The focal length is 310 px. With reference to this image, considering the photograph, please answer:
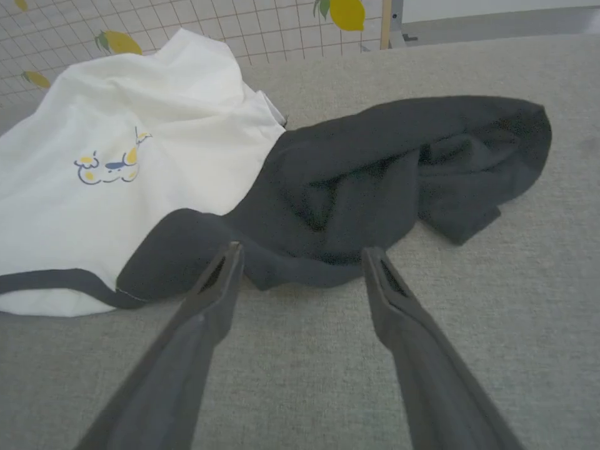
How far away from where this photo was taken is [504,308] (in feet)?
0.537

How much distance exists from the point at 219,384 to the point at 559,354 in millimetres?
170

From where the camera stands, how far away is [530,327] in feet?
0.519

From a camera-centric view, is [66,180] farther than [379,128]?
Yes

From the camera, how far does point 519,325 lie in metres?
0.159

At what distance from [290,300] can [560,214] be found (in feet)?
0.556

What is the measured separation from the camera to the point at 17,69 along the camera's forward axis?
877 mm

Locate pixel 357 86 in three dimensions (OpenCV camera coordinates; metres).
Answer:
(0.052, -0.126, 0.283)

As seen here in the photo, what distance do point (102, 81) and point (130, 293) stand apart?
0.714 feet

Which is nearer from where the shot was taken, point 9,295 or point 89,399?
point 89,399

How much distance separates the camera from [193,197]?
21.7cm

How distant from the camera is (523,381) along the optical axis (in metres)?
0.147

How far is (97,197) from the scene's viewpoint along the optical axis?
23.9 cm

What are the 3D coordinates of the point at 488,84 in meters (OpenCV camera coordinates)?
(0.160, -0.120, 0.263)

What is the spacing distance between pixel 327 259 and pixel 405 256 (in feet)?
0.153

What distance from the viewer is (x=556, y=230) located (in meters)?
0.182

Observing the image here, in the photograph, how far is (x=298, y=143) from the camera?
0.652 ft

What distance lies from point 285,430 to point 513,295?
136mm

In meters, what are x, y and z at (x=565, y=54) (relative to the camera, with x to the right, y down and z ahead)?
(0.244, -0.157, 0.279)

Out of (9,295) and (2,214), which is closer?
(9,295)

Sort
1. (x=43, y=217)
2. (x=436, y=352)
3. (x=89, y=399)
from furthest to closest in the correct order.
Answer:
(x=43, y=217), (x=89, y=399), (x=436, y=352)

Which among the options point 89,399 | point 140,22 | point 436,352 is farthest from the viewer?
point 140,22

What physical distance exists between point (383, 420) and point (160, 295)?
0.433 ft
